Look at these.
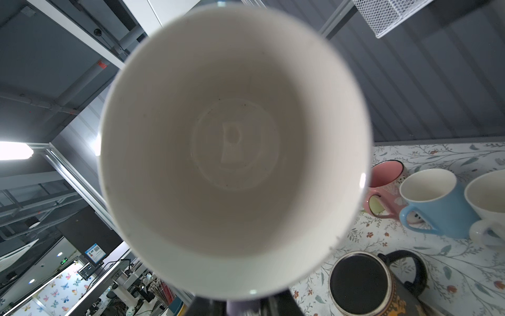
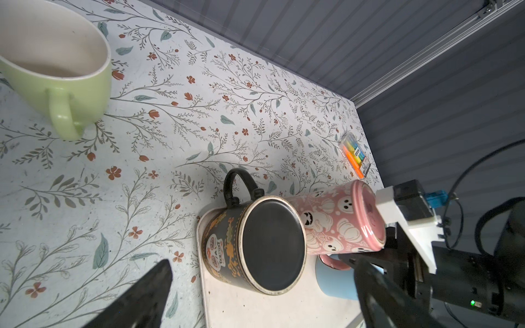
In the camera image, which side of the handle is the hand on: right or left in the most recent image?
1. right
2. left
1
